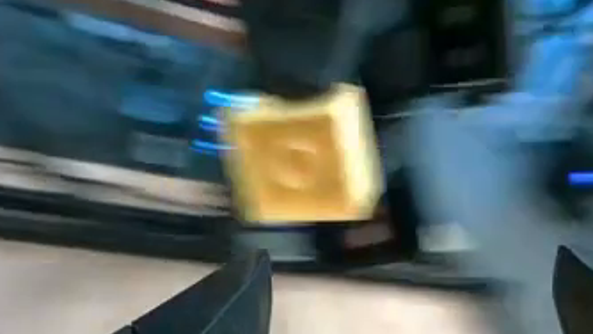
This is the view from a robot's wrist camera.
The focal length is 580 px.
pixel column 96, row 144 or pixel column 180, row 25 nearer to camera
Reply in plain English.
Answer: Comparing pixel column 96, row 144 with pixel column 180, row 25, the nearer to the camera is pixel column 180, row 25.
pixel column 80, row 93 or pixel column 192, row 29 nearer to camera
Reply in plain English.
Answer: Comparing pixel column 80, row 93 with pixel column 192, row 29, the nearer to the camera is pixel column 192, row 29.
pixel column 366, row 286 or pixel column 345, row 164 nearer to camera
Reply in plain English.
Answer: Comparing pixel column 366, row 286 with pixel column 345, row 164, the nearer to the camera is pixel column 345, row 164.
